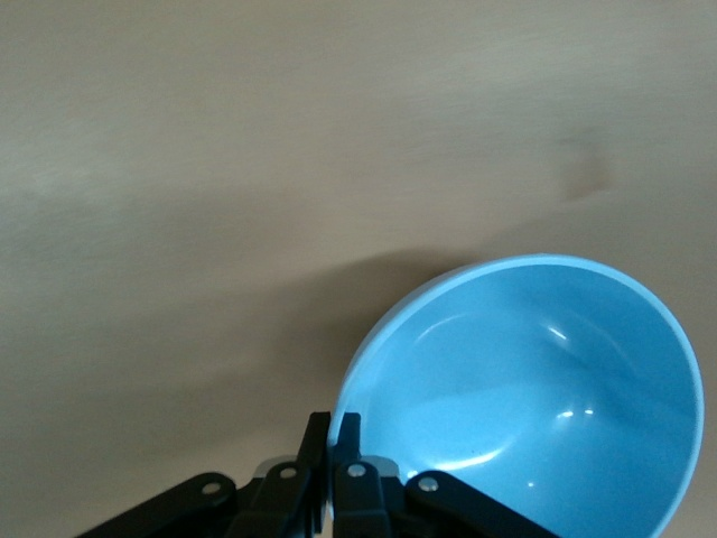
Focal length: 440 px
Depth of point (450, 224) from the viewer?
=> 0.198 metres.
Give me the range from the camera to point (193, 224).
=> 0.183 metres.
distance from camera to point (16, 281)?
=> 0.180 metres.
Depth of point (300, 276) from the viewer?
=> 0.193 metres.
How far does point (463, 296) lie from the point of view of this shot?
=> 0.175 metres.
